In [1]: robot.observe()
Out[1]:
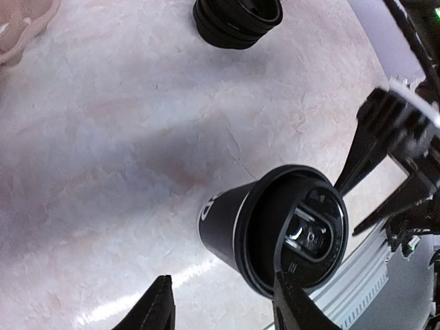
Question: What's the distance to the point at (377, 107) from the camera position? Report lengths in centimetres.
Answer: 16.2 cm.

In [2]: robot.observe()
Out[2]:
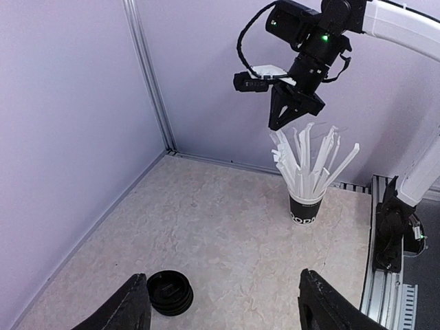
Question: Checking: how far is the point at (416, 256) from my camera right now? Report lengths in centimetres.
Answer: About 40.4 cm from the camera.

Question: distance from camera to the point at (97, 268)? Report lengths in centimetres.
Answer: The depth is 53.0 cm.

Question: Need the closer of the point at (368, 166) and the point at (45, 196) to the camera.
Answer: The point at (45, 196) sits closer.

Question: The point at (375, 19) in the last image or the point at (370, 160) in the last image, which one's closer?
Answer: It's the point at (375, 19) in the last image.

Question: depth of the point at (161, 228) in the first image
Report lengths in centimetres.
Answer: Close to 21.5 cm.

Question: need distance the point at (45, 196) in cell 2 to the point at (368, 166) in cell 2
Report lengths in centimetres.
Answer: approx 89.7 cm

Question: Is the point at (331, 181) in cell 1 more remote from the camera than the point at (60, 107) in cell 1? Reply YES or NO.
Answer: YES

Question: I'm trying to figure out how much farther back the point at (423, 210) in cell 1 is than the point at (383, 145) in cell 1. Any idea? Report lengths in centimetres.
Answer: The gap is 19.4 cm.

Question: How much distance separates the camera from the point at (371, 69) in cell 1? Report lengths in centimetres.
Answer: 44.2 cm, roughly.

